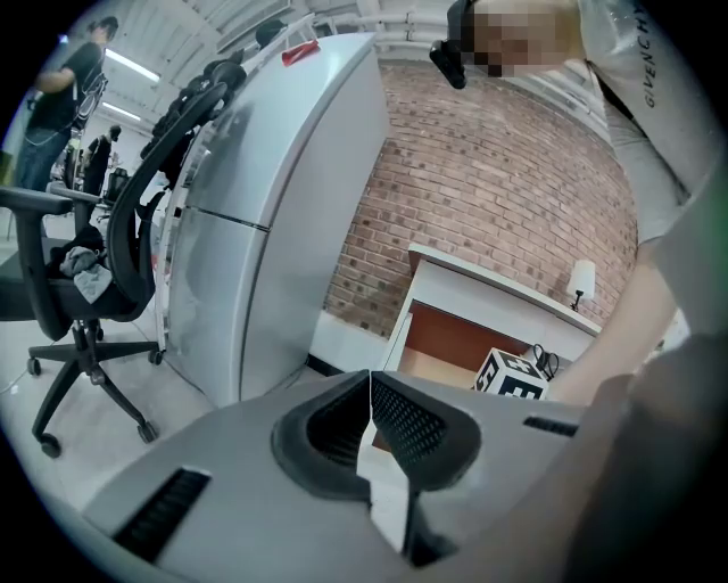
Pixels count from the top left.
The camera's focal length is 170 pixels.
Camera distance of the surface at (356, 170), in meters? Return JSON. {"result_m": 0.664}
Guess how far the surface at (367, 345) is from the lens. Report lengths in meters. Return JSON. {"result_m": 0.899}
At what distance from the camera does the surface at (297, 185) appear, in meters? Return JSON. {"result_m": 0.408}
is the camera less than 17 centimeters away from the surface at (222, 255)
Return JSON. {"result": false}
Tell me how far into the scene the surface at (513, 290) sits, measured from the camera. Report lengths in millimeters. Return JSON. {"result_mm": 246}
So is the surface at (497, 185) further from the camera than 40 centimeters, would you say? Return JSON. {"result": true}
